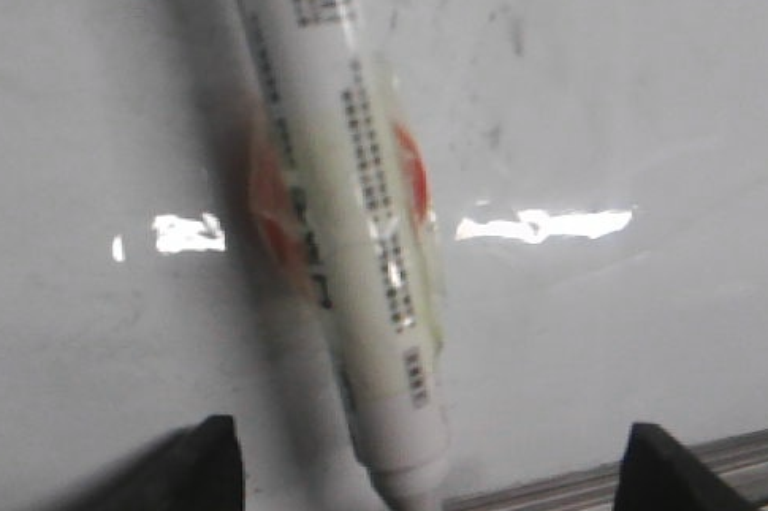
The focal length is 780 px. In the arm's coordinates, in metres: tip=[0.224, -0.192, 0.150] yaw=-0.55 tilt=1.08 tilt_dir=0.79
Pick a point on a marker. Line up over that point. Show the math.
Marker: pixel (357, 204)
Spot straight below the gripper: (413, 491)
Error right in the image ~ -0.024 m
Error up in the image ~ 0.024 m
Image right, in the arm's axes = (cos(yaw), sin(yaw)) = (cos(-0.55), sin(-0.55)) = (0.853, -0.523)
Image up, in the arm's axes = (-sin(yaw), cos(yaw)) = (0.523, 0.853)
Move = error right * image right + error up * image up = -0.024 * (0.853, -0.523) + 0.024 * (0.523, 0.853) = (-0.008, 0.033) m
Target = tip + move = (0.224, -0.192) + (-0.008, 0.033) = (0.216, -0.159) m
Distance to move = sqrt((-0.008)**2 + 0.033**2) = 0.034 m
Already lined up (within 0.02 m)? 0.034 >= 0.02, so no
